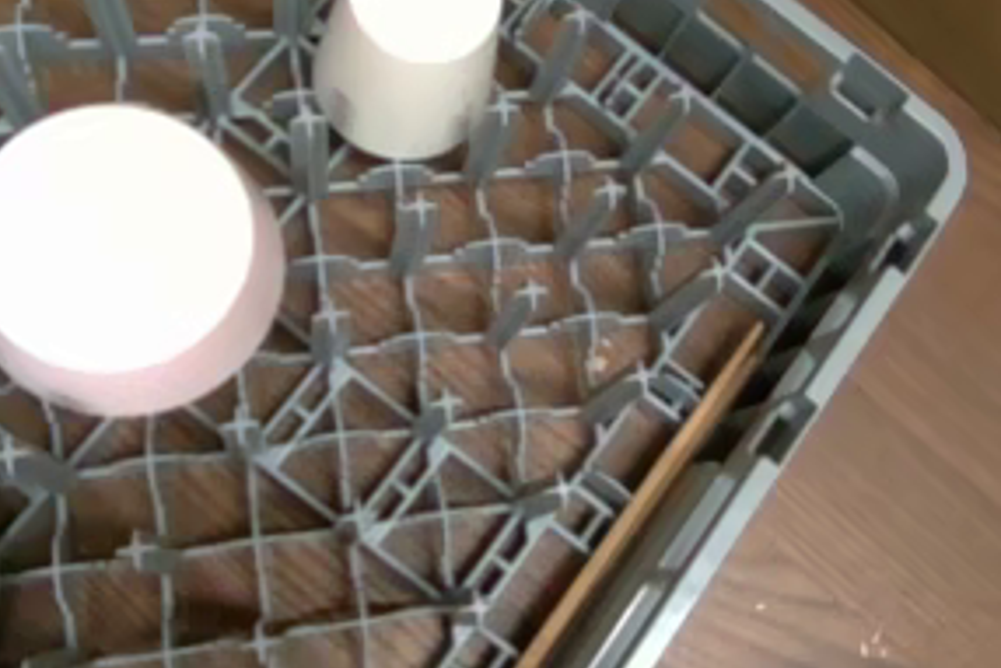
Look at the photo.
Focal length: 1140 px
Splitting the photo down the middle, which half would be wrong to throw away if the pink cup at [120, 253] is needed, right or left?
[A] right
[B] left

B

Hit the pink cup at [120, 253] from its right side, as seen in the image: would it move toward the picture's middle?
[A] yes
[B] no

B

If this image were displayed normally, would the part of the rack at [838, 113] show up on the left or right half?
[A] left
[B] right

B

